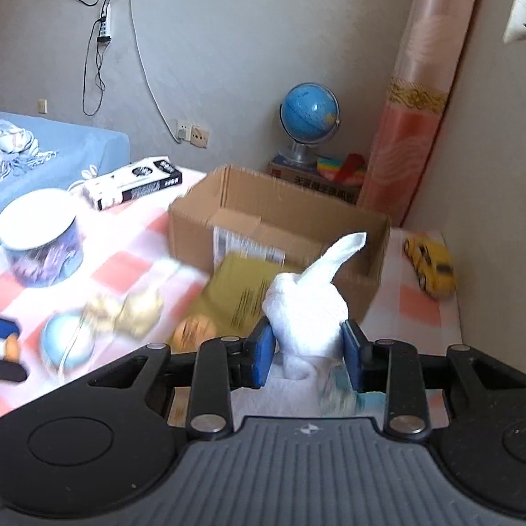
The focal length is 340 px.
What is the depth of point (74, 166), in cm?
72.1
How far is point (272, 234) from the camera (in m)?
0.444
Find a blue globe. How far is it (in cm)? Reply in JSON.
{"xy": [309, 114], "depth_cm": 104.8}
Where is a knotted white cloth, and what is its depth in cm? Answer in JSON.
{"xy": [307, 304], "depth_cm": 13.4}
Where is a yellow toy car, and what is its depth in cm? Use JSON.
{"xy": [432, 270], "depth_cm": 41.4}
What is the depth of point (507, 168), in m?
0.371
